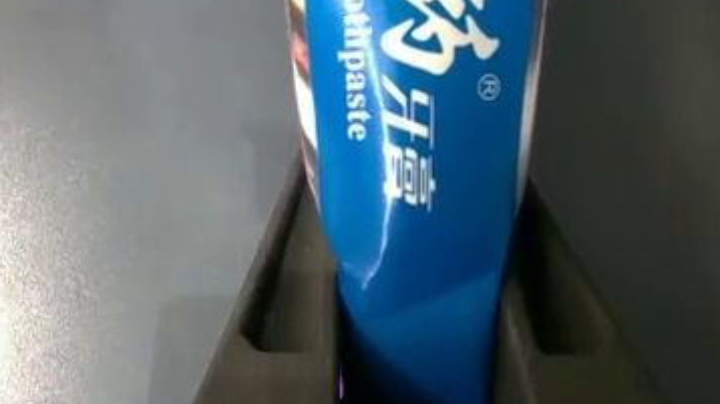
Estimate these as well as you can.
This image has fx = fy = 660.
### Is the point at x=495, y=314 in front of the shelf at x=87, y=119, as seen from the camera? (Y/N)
Y.

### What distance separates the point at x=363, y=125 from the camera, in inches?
About 3.1 inches.

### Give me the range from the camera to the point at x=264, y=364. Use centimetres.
About 8.1 centimetres.

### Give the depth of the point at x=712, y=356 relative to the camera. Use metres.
About 0.176 metres.

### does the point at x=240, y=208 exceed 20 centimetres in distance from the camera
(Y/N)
N.

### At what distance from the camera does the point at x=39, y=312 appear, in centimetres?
About 13.0 centimetres.

